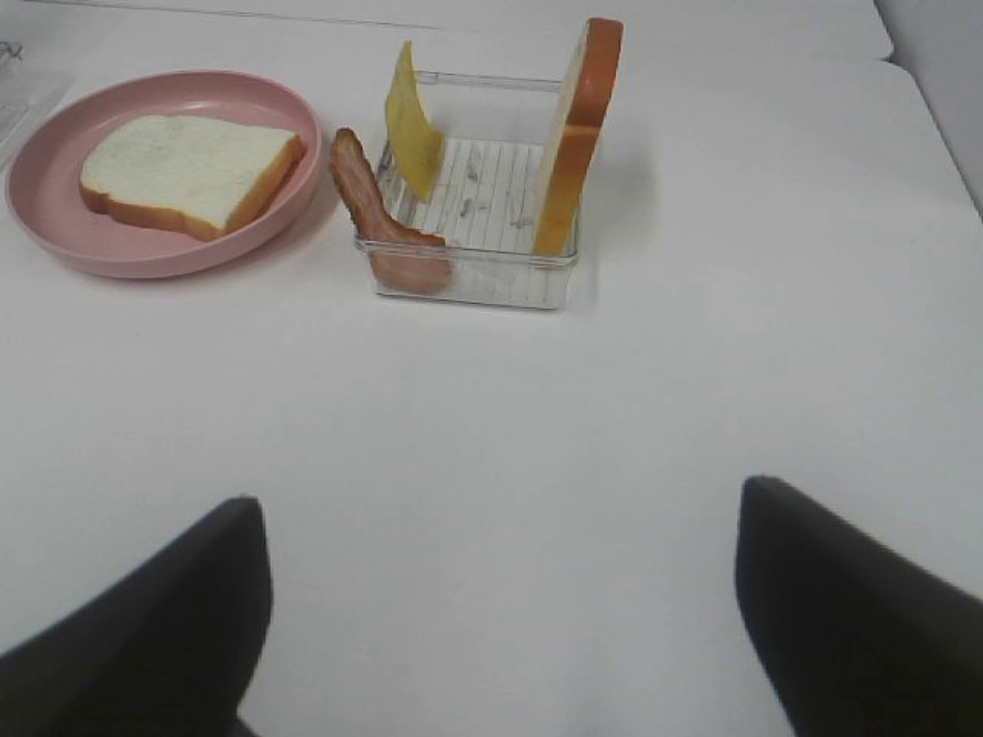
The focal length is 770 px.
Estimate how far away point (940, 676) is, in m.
0.068
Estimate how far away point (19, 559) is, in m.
0.370
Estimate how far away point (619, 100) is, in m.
0.626
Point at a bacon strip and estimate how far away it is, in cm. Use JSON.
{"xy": [418, 275], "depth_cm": 46.3}
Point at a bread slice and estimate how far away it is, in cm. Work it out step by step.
Pixel: (192, 175)
Opposite edges: (85, 160), (276, 190)
Apparent size = sqrt((276 - 85)^2 + (190 - 160)^2) = 193 px
Real size ≈ 12.7 cm
Distance from the camera = focal length * real size / apparent size = 770 * 12.7 / 193 = 50.7 cm
